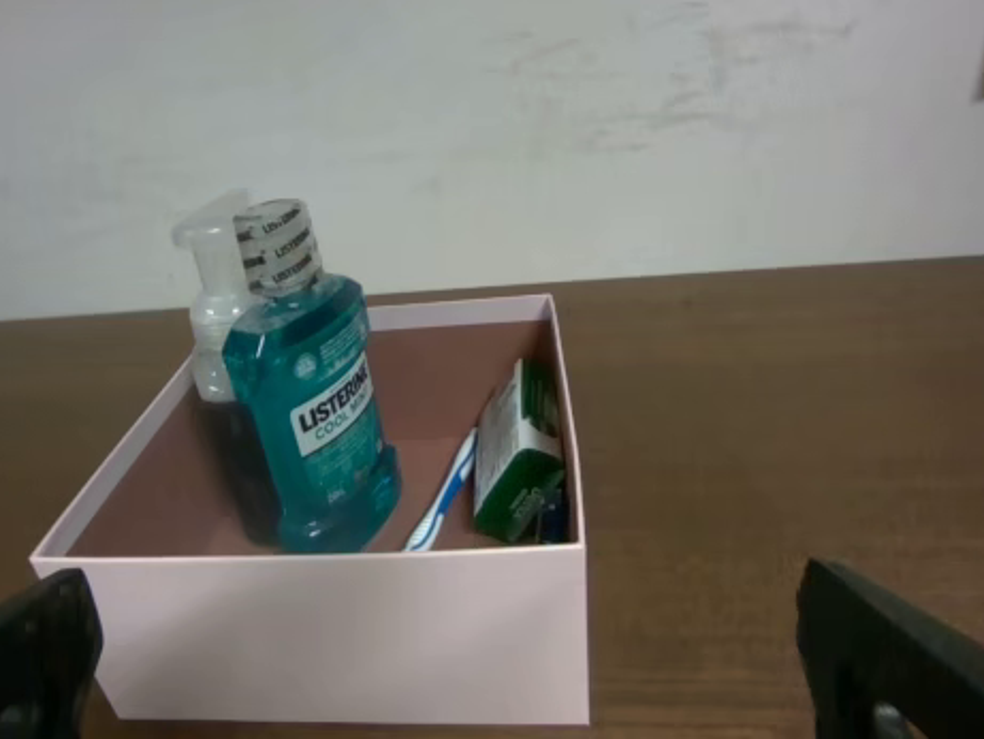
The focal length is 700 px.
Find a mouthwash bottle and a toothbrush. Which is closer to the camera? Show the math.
Mouthwash bottle: pixel (299, 336), depth ≈ 28.8 cm
Toothbrush: pixel (432, 524), depth ≈ 35.7 cm
Depths: 28.8 < 35.7
Closer: mouthwash bottle
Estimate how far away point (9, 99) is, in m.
0.605
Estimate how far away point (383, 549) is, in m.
0.350
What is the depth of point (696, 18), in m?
0.509
